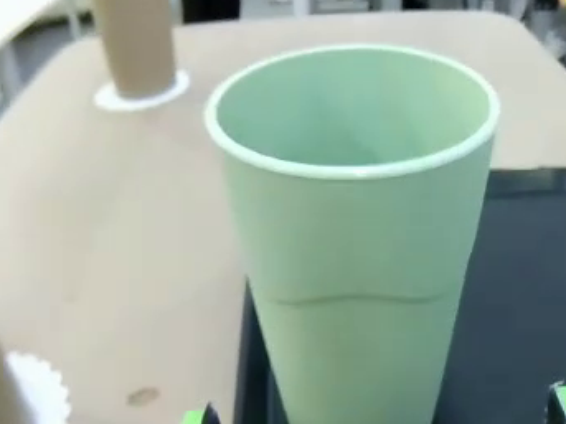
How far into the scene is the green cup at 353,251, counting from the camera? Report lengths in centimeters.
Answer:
15
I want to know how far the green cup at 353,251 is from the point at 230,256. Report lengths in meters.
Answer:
0.23
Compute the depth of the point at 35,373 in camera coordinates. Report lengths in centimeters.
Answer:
31
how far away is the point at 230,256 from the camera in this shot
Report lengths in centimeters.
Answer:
37
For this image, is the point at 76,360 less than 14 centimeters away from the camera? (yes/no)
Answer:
No.
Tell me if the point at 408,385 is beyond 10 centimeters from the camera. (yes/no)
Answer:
Yes.
